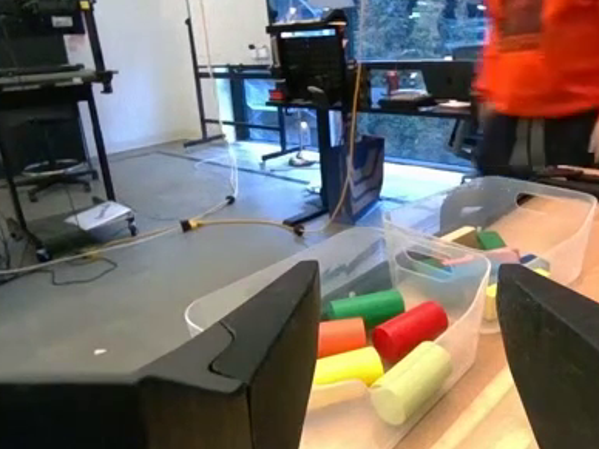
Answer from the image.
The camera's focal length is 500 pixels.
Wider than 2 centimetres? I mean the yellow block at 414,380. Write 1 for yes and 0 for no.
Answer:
1
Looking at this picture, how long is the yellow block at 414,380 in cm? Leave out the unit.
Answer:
6.4
